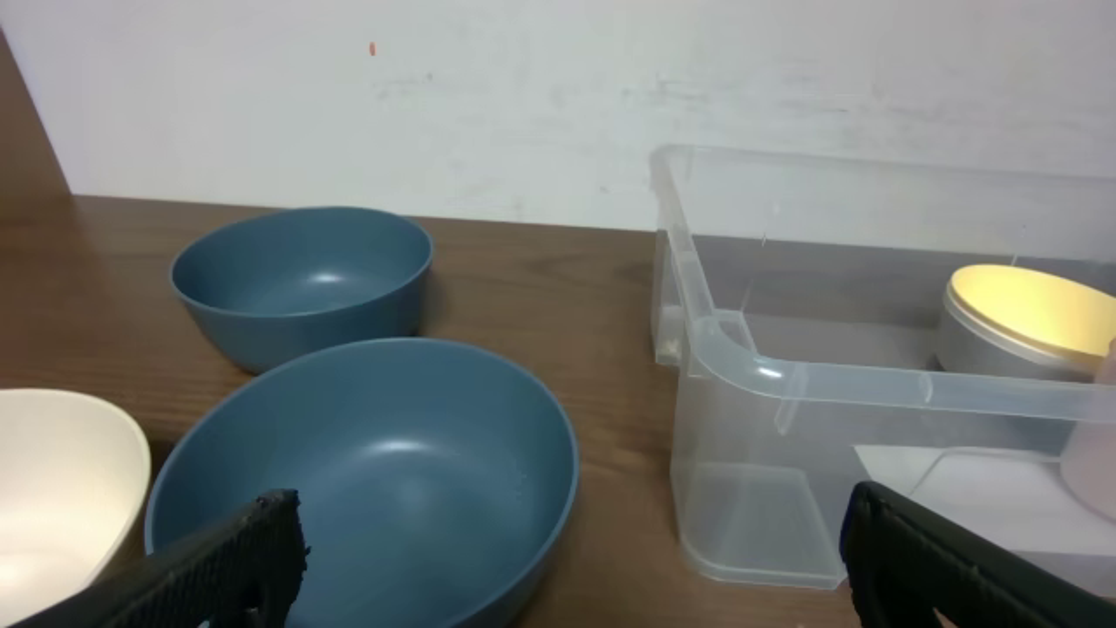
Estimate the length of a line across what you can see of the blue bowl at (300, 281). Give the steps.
Physical size ≈ 15.7 cm
Opposite edges: (190, 311), (431, 250)
Size in pixels = √((431 - 190)² + (311 - 250)²) = 249 px
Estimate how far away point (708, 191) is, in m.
0.410
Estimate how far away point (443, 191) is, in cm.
59.8
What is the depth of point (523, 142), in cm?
56.7
